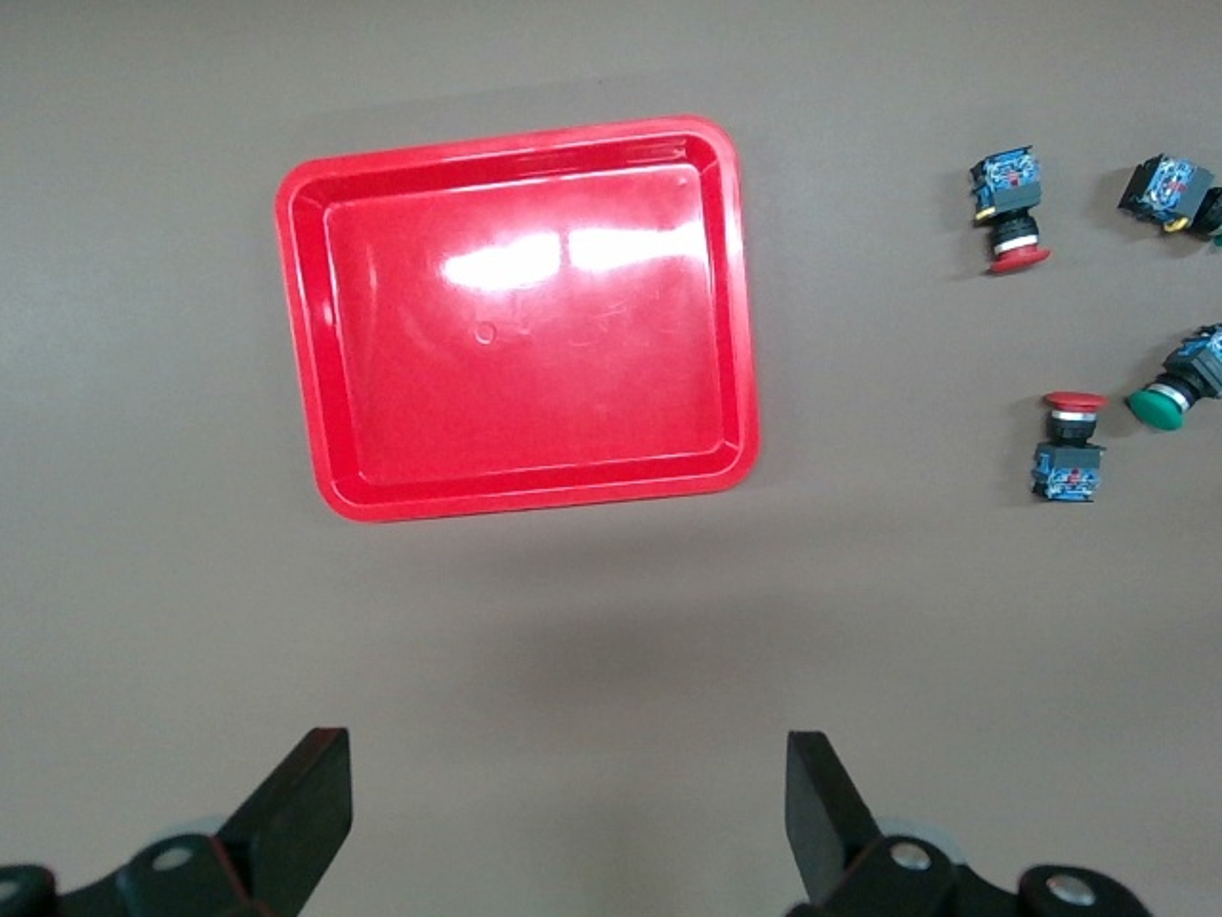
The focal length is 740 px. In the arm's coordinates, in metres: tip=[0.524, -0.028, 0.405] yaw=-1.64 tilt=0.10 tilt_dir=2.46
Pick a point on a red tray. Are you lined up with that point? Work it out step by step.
Red tray: pixel (520, 306)
Where the gripper would land: (633, 458)
Offset right in the image ≈ -0.082 m
Offset up in the image ≈ 0.118 m
Image right, in the arm's axes = (cos(yaw), sin(yaw)) = (cos(-1.64), sin(-1.64)) = (-0.069, -0.998)
Image up, in the arm's axes = (-sin(yaw), cos(yaw)) = (0.998, -0.069)
Move = offset right × image right + offset up × image up = -0.082 × (-0.069, -0.998) + 0.118 × (0.998, -0.069) = (0.123, 0.074) m
New position = tip + move = (0.524, -0.028) + (0.123, 0.074) = (0.647, 0.046) m
Length of the move = √(0.123² + 0.074²) = 0.144 m
Lined up (within 0.02 m)? 0.144 ≥ 0.02, so no
